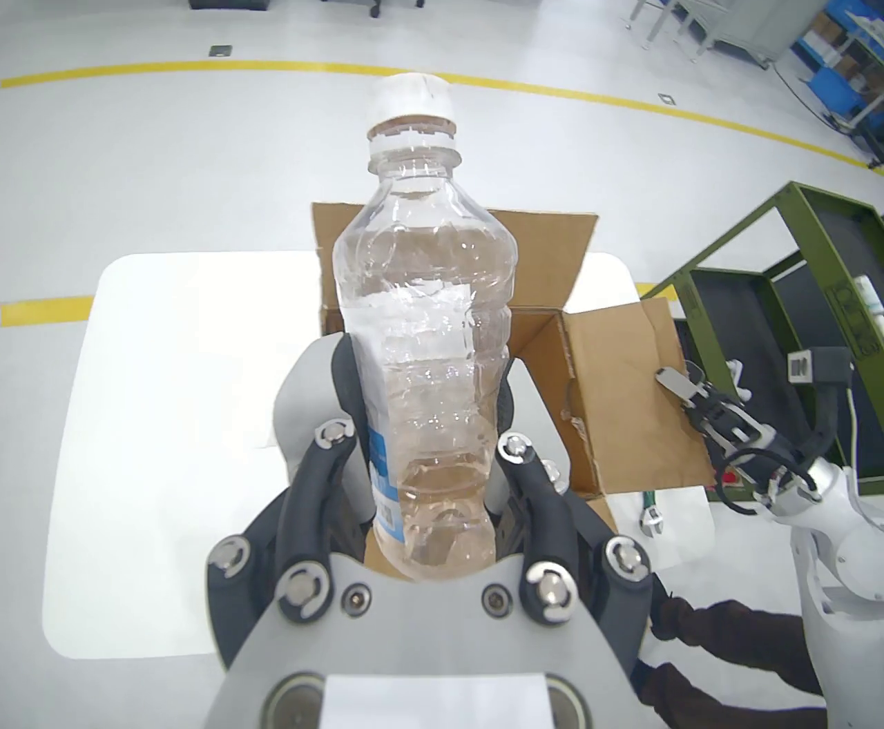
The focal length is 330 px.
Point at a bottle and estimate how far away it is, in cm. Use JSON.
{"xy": [425, 264], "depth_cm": 10.4}
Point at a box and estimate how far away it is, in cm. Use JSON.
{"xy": [627, 436], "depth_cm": 38.6}
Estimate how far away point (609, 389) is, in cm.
40.1
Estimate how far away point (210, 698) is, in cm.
76.6
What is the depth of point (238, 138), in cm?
142.8
